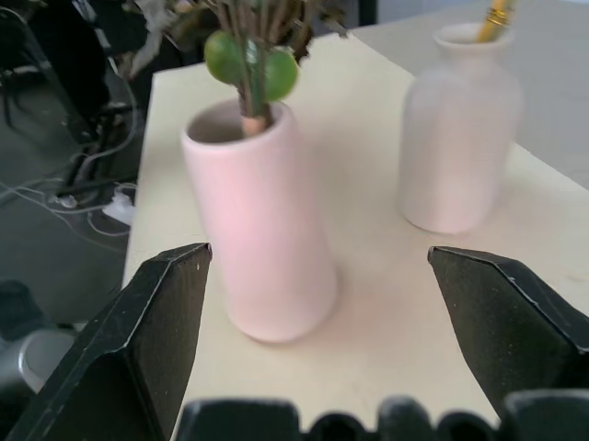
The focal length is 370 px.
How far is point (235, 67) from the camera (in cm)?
16.9
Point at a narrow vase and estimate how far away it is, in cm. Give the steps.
Location: (457, 138)
Edge pixels: (432, 230), (479, 43)
Size in the image = √((479 − 432)² + (230 − 43)²) = 193 px
Real size ≈ 13.3 cm
Depth = focal length × real size / size in the image = 370 × 13.3 / 193 = 25.5 cm
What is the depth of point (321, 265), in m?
0.212
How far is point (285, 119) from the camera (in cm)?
16.3
